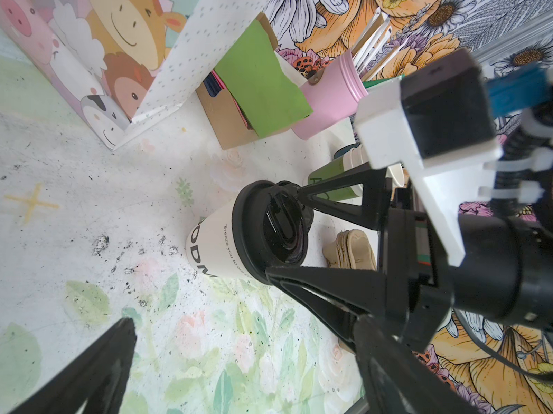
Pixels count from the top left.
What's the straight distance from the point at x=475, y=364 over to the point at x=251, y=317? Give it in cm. 68.0 centimeters
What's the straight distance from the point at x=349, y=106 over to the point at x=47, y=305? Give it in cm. 51.0 centimeters
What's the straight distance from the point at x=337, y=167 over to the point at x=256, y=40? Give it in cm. 26.2 centimeters
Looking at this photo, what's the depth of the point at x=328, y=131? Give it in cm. 68.1 centimeters
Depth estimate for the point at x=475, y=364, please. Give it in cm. 67.1 centimeters
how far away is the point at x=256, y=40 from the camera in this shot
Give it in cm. 41.4 centimeters
